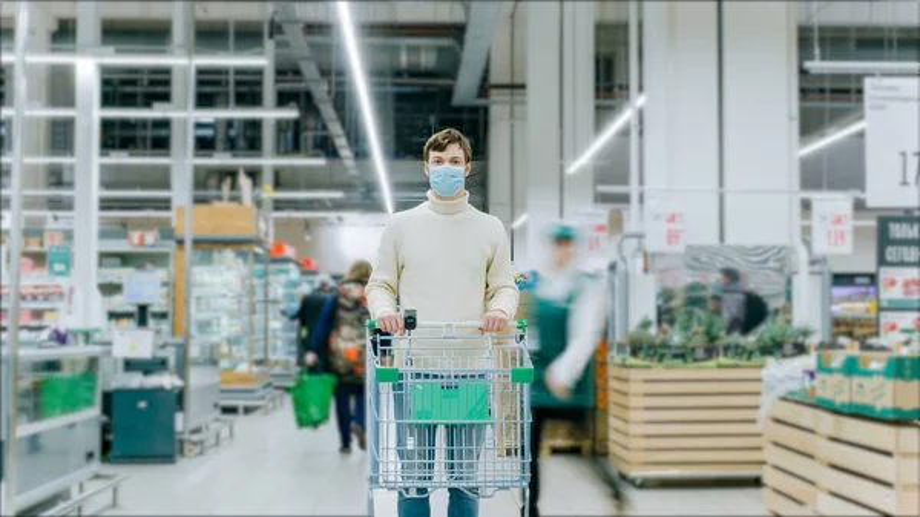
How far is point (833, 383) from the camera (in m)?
5.594
